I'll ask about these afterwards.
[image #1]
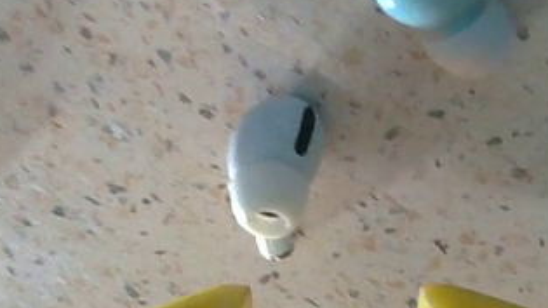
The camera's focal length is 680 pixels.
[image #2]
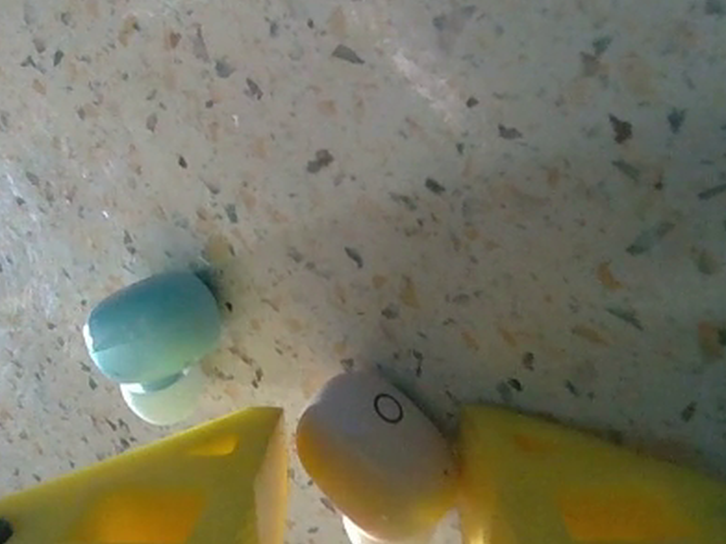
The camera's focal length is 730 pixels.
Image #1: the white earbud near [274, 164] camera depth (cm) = 11
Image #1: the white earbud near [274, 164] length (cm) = 2
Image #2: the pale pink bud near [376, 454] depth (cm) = 9
